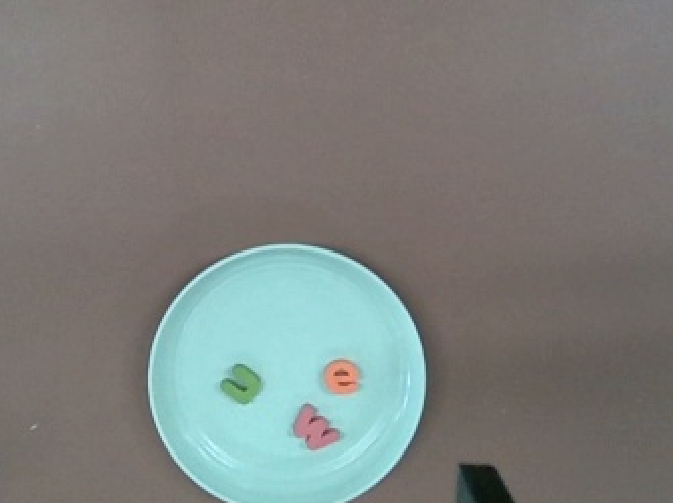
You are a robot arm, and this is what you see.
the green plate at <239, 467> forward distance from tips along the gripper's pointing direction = 393 millimeters
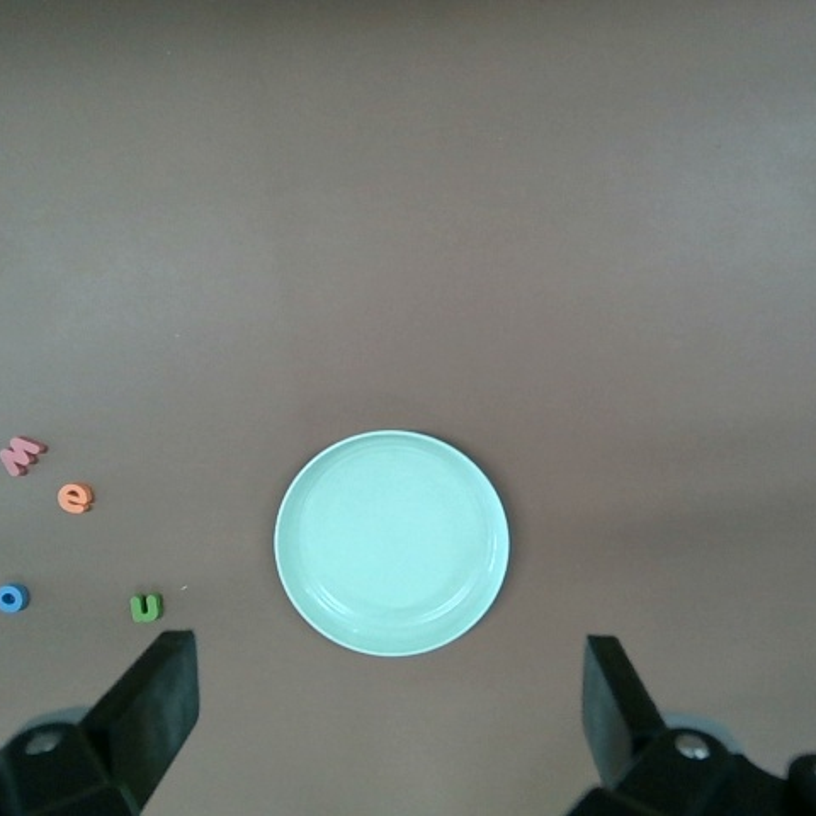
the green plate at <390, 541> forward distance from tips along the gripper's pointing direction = 402 millimeters
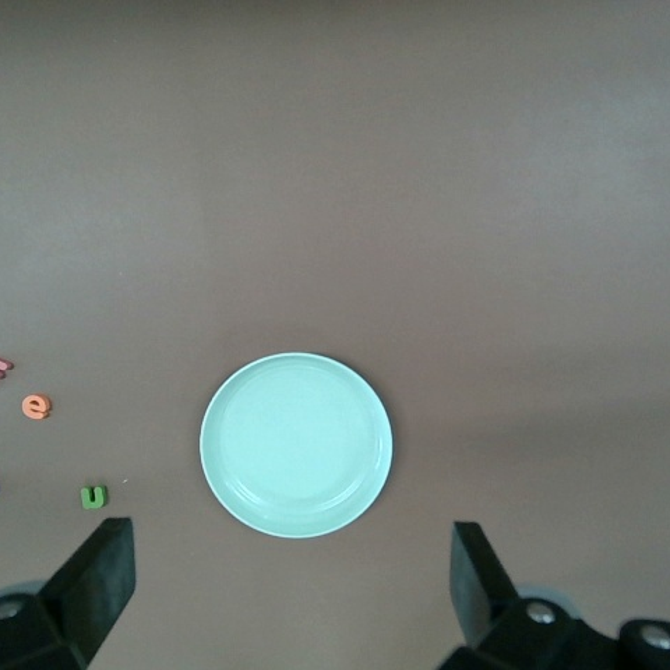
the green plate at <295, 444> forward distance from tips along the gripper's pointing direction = 402 millimeters
